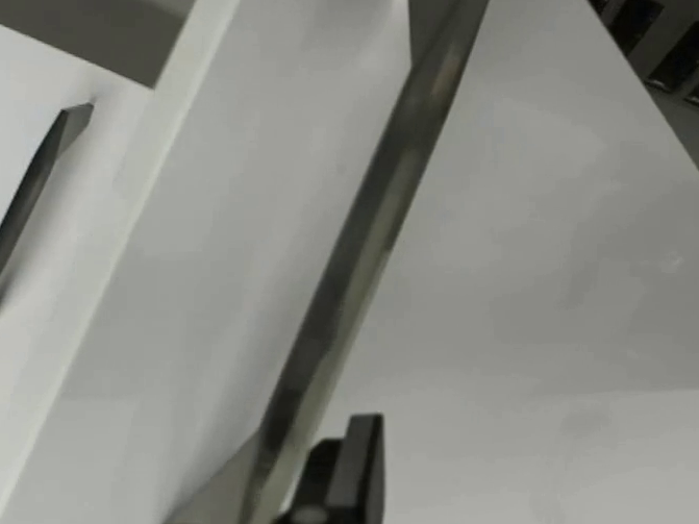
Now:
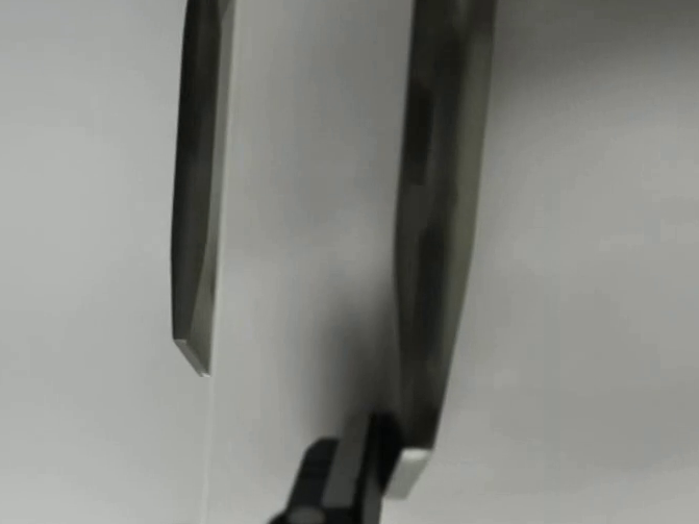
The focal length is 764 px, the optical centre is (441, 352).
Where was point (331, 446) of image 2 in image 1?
on the gripper
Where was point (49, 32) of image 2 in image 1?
out of view
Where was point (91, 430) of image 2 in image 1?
out of view
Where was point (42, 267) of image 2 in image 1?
out of view
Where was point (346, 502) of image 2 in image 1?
on the gripper
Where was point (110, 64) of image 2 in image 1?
out of view
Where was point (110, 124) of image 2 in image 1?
out of view
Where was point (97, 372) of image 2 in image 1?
out of view
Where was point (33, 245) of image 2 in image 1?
out of view
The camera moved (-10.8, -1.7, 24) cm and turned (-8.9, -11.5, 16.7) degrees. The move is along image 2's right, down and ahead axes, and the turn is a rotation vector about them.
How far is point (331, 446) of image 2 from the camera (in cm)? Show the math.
In image 1: it moves with the camera, so can't triangulate
Depth ~ 14.7 cm
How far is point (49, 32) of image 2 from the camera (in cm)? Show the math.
In image 1: out of view, so can't triangulate
Depth ~ 32.3 cm
